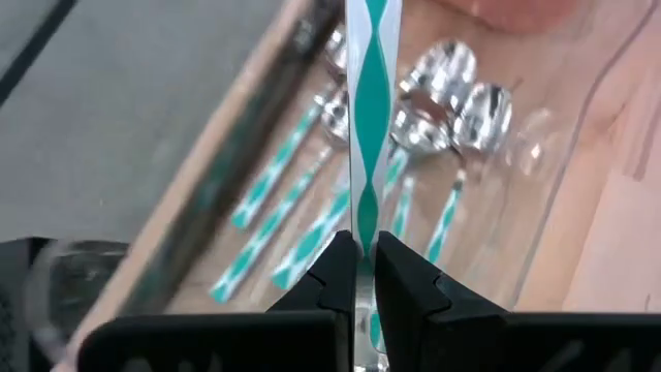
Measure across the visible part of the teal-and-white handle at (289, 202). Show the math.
Actual size ≈ 12.7 cm
Edge pixels: (215, 300), (330, 149)
Size in pixels = sqrt((330 - 215)^2 + (300 - 149)^2) = 190 px
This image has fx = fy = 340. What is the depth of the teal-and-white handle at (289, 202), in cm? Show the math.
Distance from the camera = focal length * actual size / size in pixels = 340 * 12.7 / 190 = 22.7 cm
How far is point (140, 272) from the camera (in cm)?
20.9
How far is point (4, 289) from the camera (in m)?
0.497
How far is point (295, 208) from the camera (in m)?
0.228
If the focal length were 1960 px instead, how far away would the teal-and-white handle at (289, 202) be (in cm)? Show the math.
Distance from the camera = focal length * actual size / size in pixels = 1960 * 12.7 / 190 = 131.0 cm
